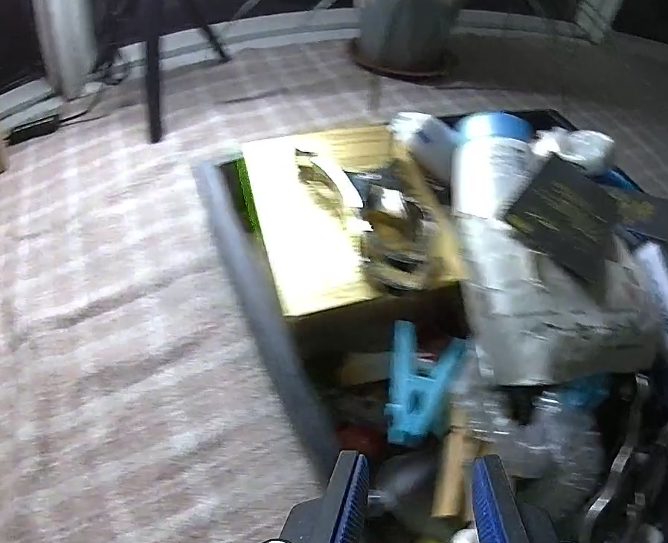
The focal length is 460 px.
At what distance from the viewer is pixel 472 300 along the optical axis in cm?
15.4

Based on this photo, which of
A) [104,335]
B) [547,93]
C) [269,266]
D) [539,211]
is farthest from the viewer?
[547,93]

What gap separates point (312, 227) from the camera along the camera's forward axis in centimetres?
21.8

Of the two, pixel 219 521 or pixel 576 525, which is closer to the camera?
pixel 576 525

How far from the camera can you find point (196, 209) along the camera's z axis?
12.89 inches

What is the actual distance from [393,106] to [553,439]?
0.367 metres

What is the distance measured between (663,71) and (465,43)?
0.535 m

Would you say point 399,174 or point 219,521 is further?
point 399,174

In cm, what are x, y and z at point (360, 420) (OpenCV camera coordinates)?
(1.1, 6.9, 20.5)

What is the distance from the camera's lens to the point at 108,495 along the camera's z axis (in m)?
0.195

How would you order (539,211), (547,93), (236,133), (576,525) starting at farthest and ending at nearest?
(547,93)
(236,133)
(539,211)
(576,525)

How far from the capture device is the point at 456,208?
21.8 cm

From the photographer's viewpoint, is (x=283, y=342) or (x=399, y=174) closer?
(x=283, y=342)

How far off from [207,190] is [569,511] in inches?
10.16

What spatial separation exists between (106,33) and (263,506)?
0.532 metres

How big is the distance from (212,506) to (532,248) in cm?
18.7

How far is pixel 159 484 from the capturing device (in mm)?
201

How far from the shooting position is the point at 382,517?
0.498 feet

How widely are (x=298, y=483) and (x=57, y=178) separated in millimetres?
338

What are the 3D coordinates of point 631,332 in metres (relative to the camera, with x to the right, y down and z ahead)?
(0.119, 0.021, 0.155)

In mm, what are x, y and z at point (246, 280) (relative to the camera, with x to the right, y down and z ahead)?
(-44, 4, 228)

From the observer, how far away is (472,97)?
0.467 meters

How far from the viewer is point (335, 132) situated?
0.271 m
